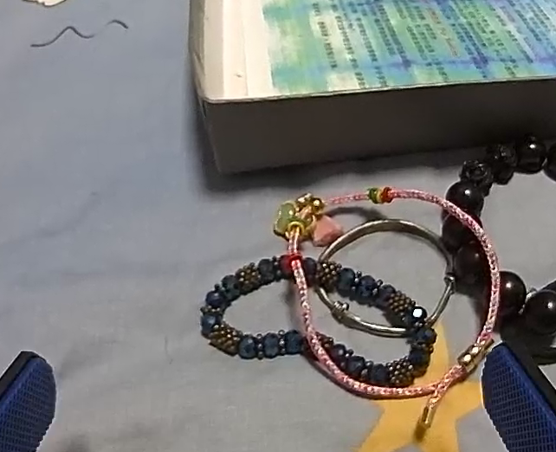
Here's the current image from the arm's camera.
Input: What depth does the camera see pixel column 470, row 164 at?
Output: Roughly 193 mm.
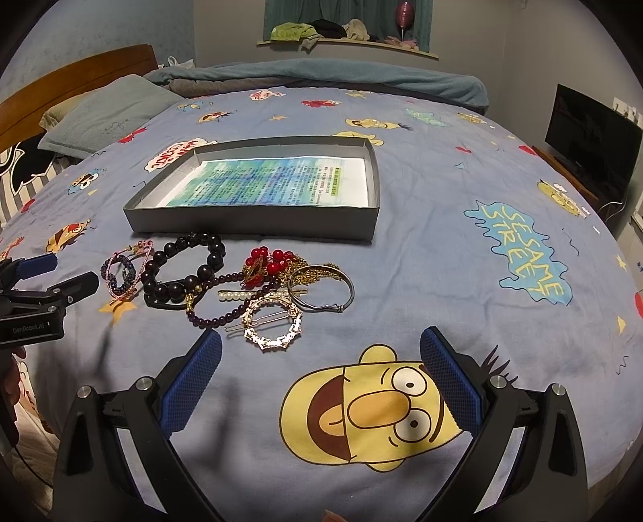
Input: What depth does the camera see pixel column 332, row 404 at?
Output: Roughly 130 mm.
